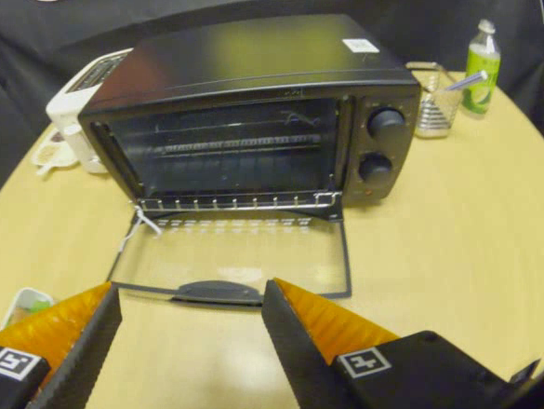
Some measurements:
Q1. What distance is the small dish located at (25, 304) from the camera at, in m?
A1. approximately 0.242 m

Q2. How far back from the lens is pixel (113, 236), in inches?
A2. approximately 14.7 in

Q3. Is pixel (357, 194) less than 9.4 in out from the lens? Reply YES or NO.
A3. NO

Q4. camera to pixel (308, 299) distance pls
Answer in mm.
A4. approximately 132 mm

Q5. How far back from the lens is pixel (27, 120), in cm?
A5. approximately 65.6 cm

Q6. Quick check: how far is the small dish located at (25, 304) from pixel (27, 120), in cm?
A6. approximately 75.9 cm

